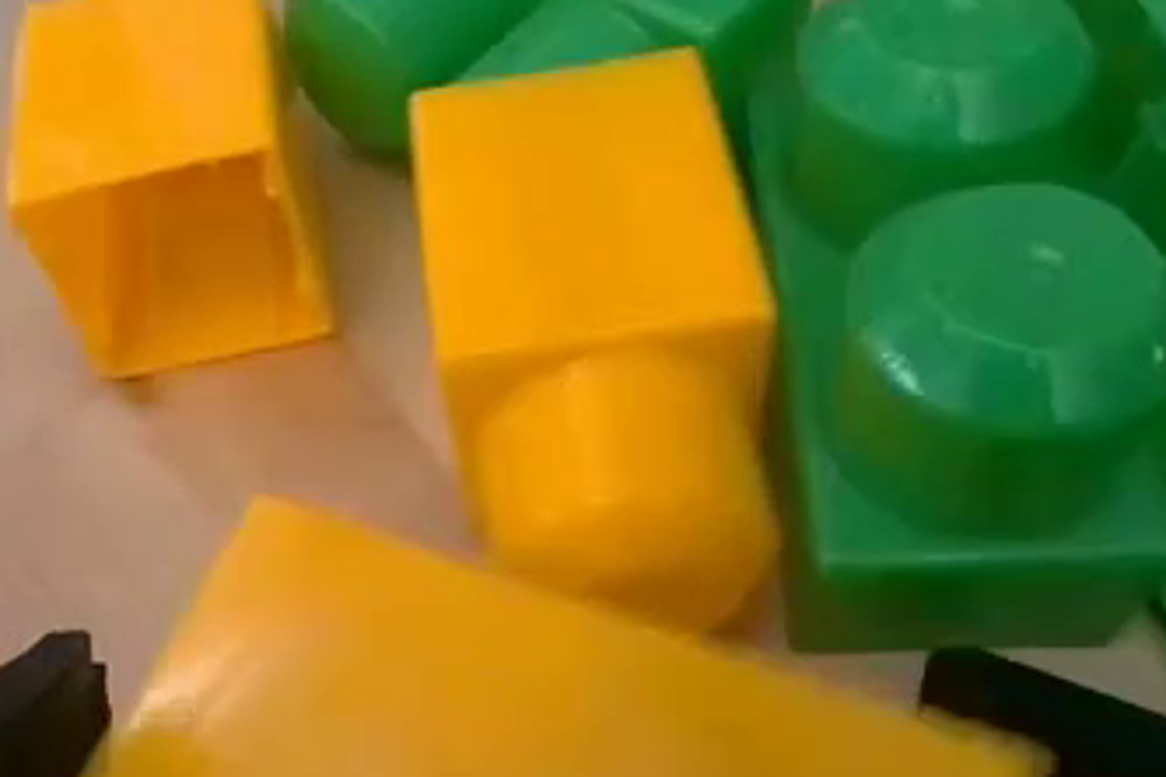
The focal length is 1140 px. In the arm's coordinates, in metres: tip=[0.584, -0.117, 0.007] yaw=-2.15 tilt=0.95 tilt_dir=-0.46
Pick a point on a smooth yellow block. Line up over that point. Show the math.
Smooth yellow block: pixel (604, 309)
Spot straight below the gripper: (533, 716)
Offset right in the picture ≈ 0.011 m
Offset up in the picture ≈ 0.025 m
Picture right, in the arm's axes = (cos(yaw), sin(yaw)) = (cos(-2.15), sin(-2.15)) = (-0.547, -0.837)
Picture up, in the arm's axes = (-sin(yaw), cos(yaw)) = (0.837, -0.547)
Move = offset right × picture right + offset up × picture up = 0.011 × (-0.547, -0.837) + 0.025 × (0.837, -0.547) = (0.015, -0.023) m
Goal = tip + move = (0.584, -0.117) + (0.015, -0.023) = (0.599, -0.140) m
Length of the move = √(0.015² + (-0.023)²) = 0.027 m
Lined up before the move (within 0.02 m)? 0.027 ≥ 0.02, so no
